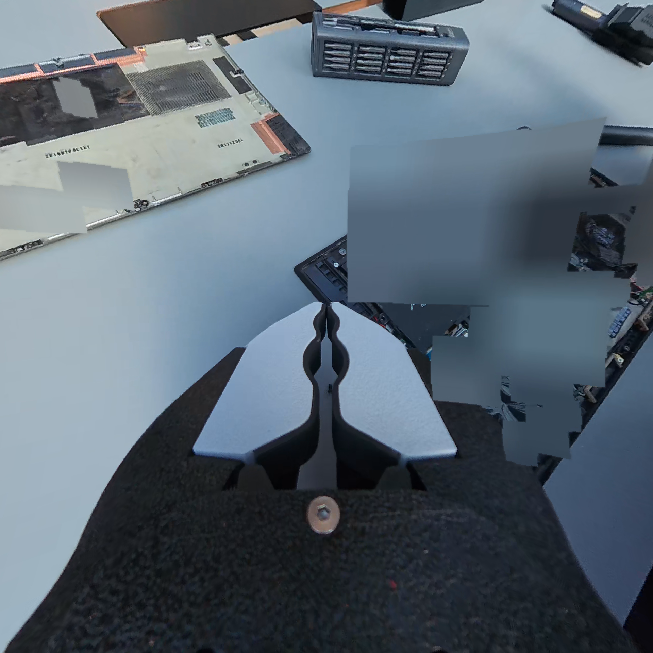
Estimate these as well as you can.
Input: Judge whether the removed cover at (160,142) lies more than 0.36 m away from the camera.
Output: no
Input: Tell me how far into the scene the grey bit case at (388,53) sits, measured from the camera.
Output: The camera is 0.296 m from the grey bit case at (388,53).
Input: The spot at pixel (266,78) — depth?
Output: 0.299 m or so.
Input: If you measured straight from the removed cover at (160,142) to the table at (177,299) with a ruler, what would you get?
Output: 0.161 m or so.
